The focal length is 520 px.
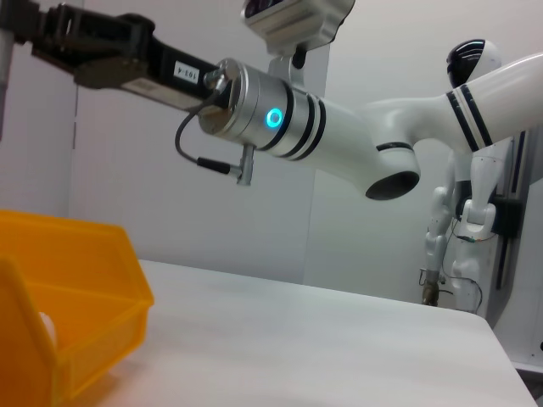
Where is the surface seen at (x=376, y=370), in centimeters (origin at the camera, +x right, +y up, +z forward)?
(10.5, -15.8, 49.5)

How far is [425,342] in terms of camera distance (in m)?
0.586

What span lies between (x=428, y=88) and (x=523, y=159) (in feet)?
2.461

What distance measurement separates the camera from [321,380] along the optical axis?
18.18 inches

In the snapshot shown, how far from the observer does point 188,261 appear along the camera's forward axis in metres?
0.836

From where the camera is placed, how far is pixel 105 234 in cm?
43.9

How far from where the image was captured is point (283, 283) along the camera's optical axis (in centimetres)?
76.4

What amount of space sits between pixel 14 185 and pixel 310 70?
0.450 m

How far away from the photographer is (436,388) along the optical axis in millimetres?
472

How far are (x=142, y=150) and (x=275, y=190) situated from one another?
224 millimetres

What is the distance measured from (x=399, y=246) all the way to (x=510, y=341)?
0.790m

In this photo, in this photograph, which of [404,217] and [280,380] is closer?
[280,380]

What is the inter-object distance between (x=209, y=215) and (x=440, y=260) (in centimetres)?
163.3

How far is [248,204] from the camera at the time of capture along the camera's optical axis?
2.682 feet

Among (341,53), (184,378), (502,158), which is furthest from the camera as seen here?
(341,53)

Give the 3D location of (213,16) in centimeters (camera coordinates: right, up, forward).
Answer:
(-8.1, 29.1, 79.9)

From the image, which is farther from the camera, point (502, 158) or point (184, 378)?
point (502, 158)

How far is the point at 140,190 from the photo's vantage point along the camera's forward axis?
0.836 m

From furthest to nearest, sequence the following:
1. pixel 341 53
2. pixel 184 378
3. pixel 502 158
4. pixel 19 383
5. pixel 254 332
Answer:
pixel 341 53 > pixel 502 158 > pixel 254 332 > pixel 184 378 > pixel 19 383

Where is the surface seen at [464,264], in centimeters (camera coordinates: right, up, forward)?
(66.7, -20.0, 175.0)

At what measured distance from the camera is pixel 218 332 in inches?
21.58

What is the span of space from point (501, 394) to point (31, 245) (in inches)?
17.25

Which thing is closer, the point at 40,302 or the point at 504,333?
the point at 40,302
